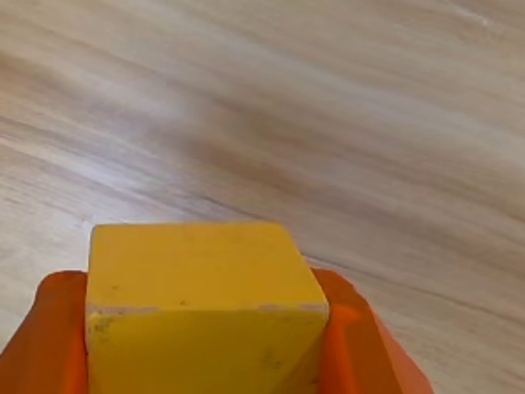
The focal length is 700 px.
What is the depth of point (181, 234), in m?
0.144
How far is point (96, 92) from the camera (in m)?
0.254
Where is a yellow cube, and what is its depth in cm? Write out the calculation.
Pixel: (207, 313)
Edge pixels: (87, 346), (320, 342)
Apparent size = sqrt((320 - 87)**2 + (346 - 342)**2) = 233 px
Actual size ~ 4.2 cm
Depth = focal length * actual size / apparent size = 700 * 4.2 / 233 = 12.6 cm
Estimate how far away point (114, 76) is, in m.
0.252
